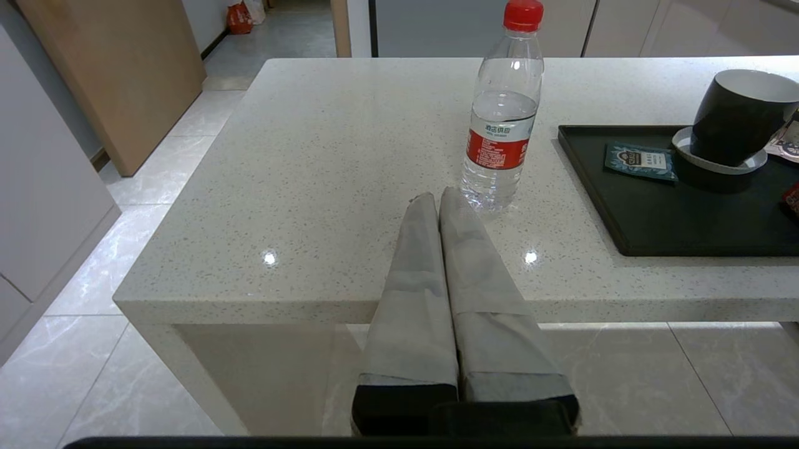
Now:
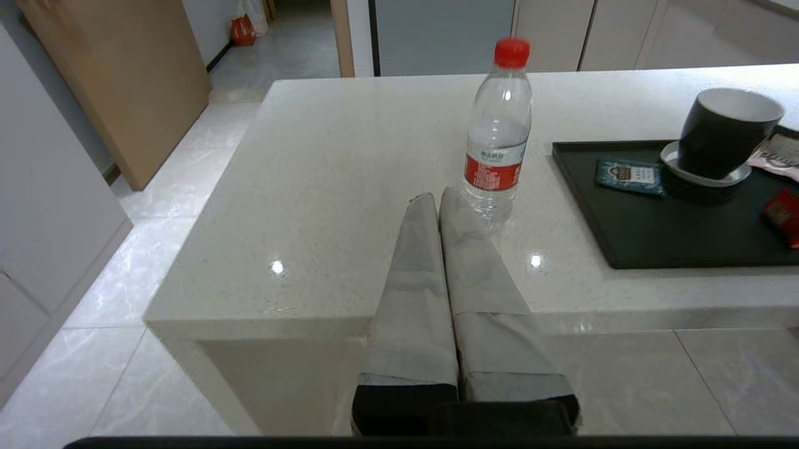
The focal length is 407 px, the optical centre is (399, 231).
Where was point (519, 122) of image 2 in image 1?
[527, 95]
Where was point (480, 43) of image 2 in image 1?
[481, 34]
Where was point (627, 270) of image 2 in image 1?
[639, 258]
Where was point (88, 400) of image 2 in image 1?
[68, 390]
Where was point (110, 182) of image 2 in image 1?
[98, 168]
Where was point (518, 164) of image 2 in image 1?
[525, 142]
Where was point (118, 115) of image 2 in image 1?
[108, 98]
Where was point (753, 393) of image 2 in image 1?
[750, 393]
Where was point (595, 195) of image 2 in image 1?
[604, 180]
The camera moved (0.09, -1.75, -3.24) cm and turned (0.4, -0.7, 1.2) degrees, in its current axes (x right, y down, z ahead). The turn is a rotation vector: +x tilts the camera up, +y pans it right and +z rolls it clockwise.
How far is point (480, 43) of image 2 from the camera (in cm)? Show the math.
Match in image 1: (481, 34)
Lens distortion: small
Without the rotation = (481, 34) rotated by (-0.4, 0.7, -1.2) degrees = (482, 35)
Shift in y = 35 - 43 = -8 px, too small to triangulate
Depth: about 171.3 cm
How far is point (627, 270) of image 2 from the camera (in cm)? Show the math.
Match in image 1: (639, 258)
Lens distortion: small
Without the rotation = (639, 258) rotated by (-0.4, 0.7, -1.2) degrees = (646, 256)
Shift in x = 646 - 627 = 19 px
Pixels from centre = 646 - 399 = 247 px
Depth = (focal length * move right - pixels from centre * move ahead) / shift = (407 * 0.09 - 247 * (-3.24)) / 19 = (36.63 - (-800.28)) / 19 = 836.91 / 19 = 44.0 cm
